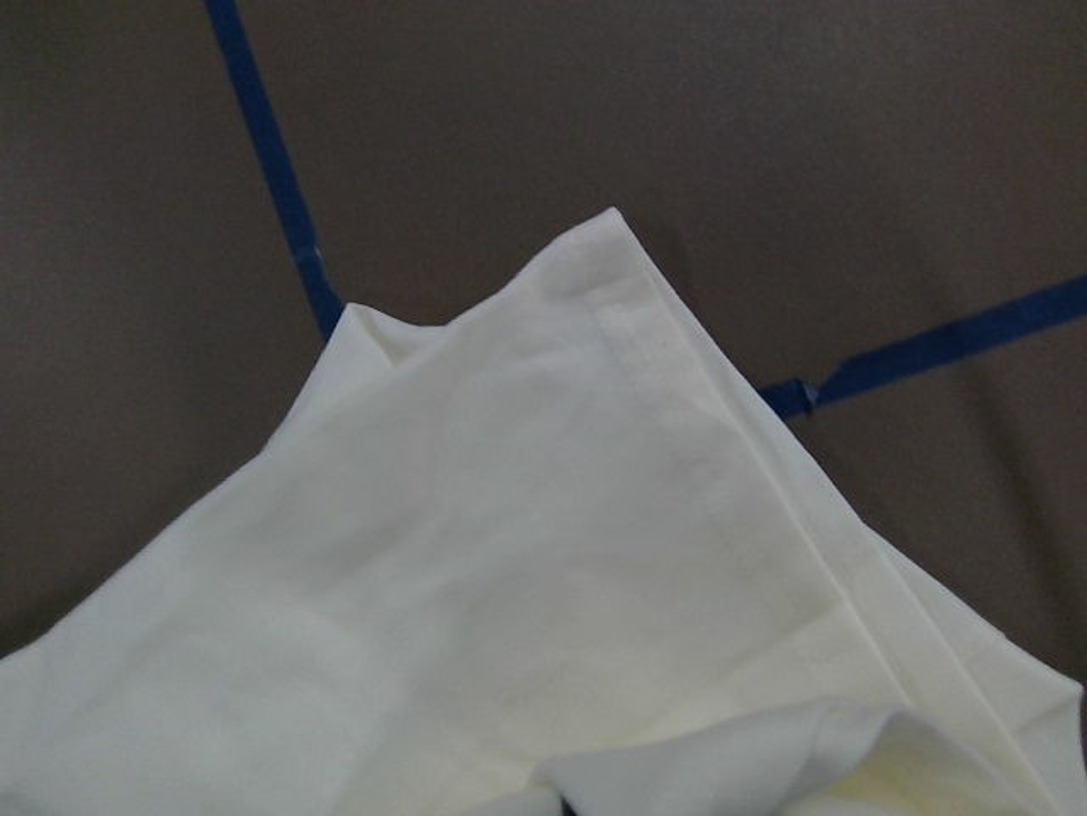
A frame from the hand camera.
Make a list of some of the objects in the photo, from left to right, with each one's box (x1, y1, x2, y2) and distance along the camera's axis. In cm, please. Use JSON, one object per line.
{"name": "blue tape", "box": [206, 0, 343, 340], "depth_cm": 24.9}
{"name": "blue tape", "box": [759, 275, 1087, 418], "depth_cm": 20.6}

